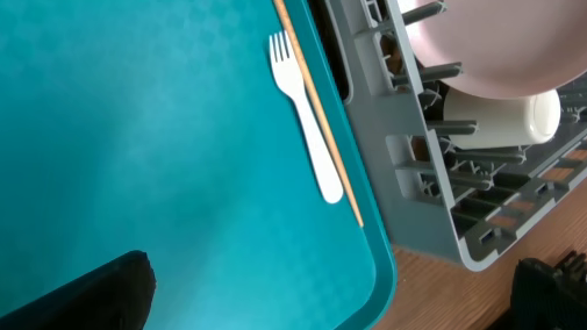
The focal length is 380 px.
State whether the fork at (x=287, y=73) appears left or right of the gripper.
left

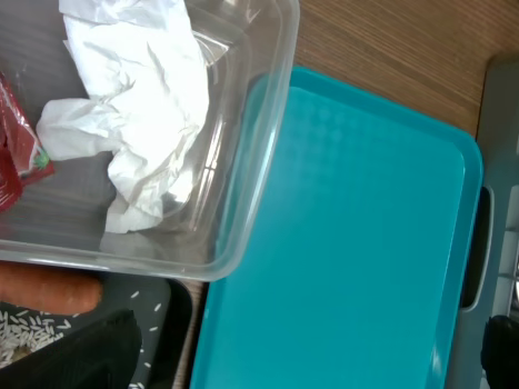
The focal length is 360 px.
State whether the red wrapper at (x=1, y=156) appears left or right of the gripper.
left

